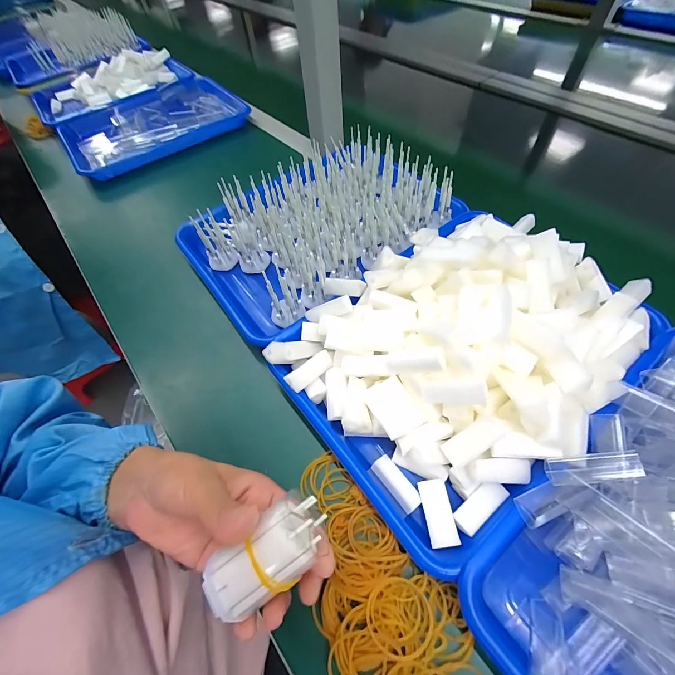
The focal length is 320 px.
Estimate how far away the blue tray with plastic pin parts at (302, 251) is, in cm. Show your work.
Opposite edges: (228, 317), (448, 168)
Real size ≈ 34.5 cm
Size in the image = √((448 - 228)² + (317 - 168)²) = 266 px
Depth = focal length · real size / size in the image = 320 · 34.5 / 266 = 41.5 cm
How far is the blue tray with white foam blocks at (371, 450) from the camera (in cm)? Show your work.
Opposite edges: (653, 309), (416, 565)
Real size ≈ 31.1 cm
Size in the image = √((653 - 416)² + (565 - 309)²) = 349 px
Depth = focal length · real size / size in the image = 320 · 31.1 / 349 = 28.5 cm
